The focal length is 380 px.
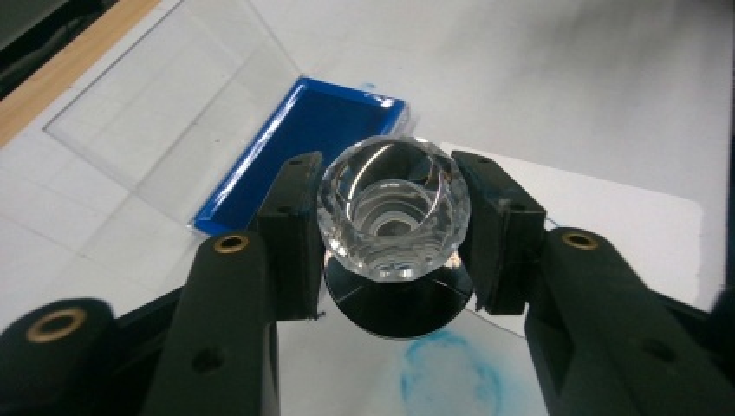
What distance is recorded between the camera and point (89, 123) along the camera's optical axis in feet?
0.62

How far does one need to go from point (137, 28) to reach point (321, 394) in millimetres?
389

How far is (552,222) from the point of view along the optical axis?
0.686 ft

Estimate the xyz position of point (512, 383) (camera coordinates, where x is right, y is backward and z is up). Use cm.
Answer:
(6.7, -17.3, -8.1)

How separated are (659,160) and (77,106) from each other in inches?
12.38

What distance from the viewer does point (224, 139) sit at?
279 mm

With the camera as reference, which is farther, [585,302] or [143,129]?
[143,129]

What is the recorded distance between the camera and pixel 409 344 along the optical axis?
18.8 cm

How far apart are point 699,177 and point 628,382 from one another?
0.23m

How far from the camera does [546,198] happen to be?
217 mm

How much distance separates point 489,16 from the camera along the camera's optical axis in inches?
12.01

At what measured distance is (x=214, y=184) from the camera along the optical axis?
25.9 centimetres

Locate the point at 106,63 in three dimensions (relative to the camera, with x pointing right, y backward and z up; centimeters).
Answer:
(-24.6, -35.0, 13.7)

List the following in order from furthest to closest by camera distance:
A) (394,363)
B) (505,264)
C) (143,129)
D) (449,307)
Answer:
(143,129) > (394,363) > (449,307) > (505,264)

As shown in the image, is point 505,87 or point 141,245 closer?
point 141,245

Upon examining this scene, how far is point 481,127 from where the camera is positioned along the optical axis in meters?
0.25

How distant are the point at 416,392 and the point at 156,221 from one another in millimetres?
196
